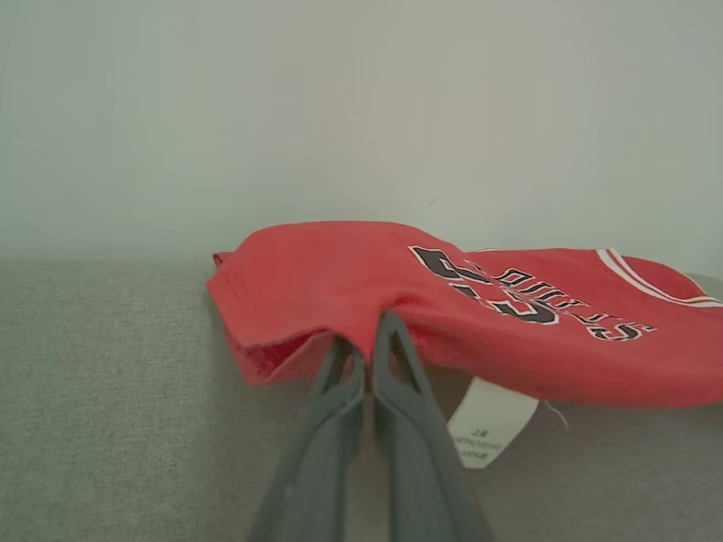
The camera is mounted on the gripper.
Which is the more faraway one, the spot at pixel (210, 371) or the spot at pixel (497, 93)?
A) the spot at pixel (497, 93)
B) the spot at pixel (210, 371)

A)

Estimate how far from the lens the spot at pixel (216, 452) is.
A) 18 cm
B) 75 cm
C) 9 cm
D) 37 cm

A)

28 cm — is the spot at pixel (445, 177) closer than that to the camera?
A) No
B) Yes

A)

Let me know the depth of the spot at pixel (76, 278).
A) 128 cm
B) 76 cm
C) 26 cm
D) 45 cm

C)

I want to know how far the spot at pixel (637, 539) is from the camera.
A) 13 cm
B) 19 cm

B)

